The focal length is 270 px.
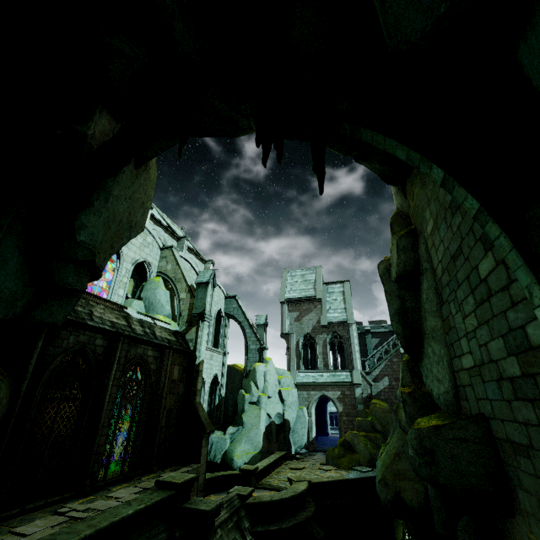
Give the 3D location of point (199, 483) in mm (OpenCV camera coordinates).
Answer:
(-3633, 11029, 13922)

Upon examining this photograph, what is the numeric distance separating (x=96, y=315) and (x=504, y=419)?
14.1 m

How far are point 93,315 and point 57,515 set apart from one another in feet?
21.0

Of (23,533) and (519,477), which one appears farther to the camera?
(23,533)

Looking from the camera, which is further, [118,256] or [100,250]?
[118,256]

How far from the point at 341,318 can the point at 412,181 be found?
22171 mm

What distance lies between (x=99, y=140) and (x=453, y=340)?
43.3 ft

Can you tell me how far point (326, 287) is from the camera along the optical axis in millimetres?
36156

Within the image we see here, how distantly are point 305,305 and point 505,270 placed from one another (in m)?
28.7

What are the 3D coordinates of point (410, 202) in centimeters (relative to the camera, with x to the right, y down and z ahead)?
(653, -312, 1255)

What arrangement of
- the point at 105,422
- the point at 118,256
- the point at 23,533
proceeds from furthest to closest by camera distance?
the point at 118,256 → the point at 105,422 → the point at 23,533

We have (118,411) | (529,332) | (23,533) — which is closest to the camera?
(529,332)

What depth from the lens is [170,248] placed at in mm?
21219

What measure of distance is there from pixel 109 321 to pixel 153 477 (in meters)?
7.17

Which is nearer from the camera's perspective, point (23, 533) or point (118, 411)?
point (23, 533)

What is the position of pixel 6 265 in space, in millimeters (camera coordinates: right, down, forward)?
(-6004, -106, 6148)

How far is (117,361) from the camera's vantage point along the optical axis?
1159 centimetres

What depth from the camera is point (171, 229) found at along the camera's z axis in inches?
1208

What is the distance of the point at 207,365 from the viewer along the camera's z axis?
84.1 feet

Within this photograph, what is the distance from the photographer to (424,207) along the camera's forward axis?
413 inches

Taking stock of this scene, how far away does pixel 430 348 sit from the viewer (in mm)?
10969

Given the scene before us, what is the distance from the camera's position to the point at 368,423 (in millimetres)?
23516

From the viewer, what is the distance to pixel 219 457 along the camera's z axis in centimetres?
2206
